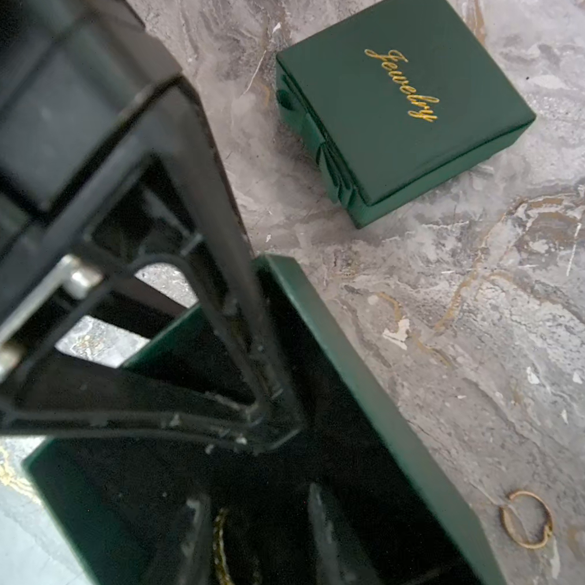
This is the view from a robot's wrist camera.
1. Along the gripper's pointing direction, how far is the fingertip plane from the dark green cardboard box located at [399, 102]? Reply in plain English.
Roughly 5.1 inches ahead of the tips.
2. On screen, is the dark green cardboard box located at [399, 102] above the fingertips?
Yes.
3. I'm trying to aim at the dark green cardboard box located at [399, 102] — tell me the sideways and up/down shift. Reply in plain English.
Slide 2.3 inches to the right and 3.2 inches up.
